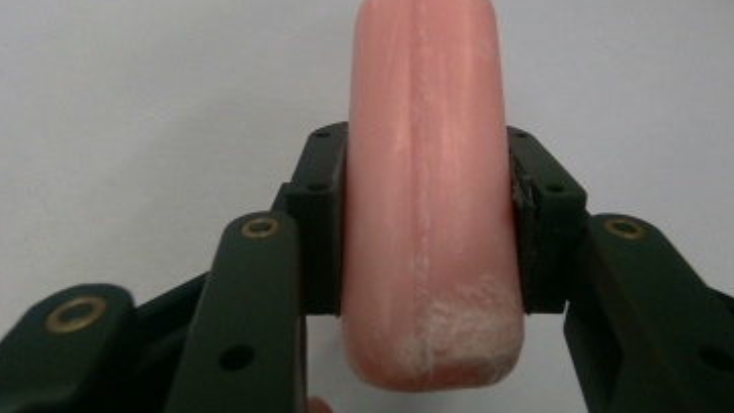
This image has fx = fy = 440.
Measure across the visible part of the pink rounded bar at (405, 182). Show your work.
True size: about 3.2 cm
Opposite edges: (347, 182), (509, 182)
Size in pixels = 509 - 347 = 162 px
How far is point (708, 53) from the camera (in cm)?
18.5
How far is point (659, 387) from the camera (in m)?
0.050
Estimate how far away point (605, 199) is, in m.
0.157
